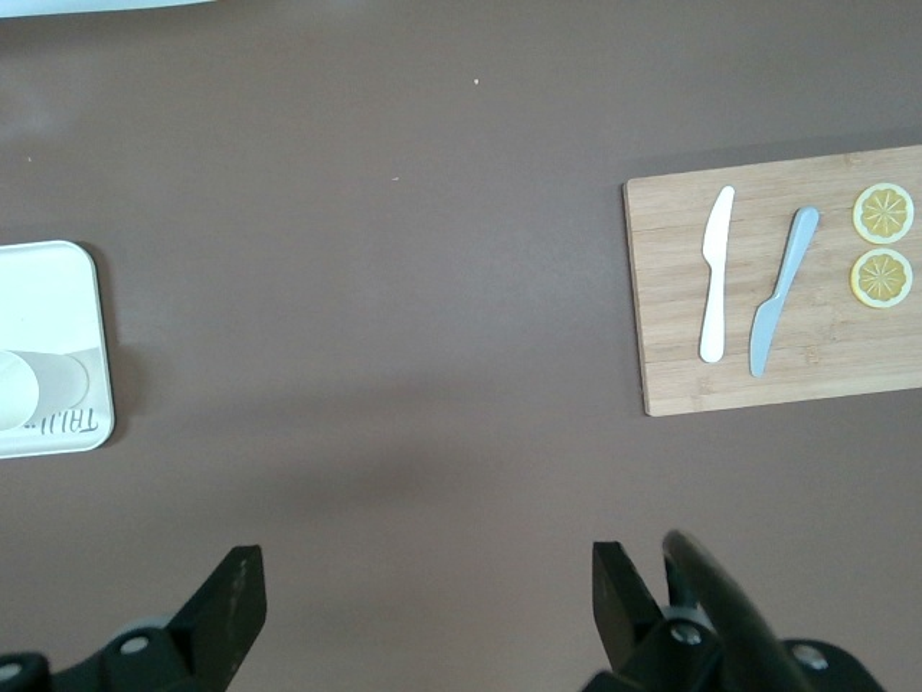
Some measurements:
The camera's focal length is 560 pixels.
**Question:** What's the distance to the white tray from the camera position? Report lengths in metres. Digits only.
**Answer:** 0.581

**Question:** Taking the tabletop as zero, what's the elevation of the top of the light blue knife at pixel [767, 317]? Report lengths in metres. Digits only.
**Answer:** 0.017

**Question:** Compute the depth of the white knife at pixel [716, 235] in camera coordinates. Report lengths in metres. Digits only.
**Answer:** 0.549

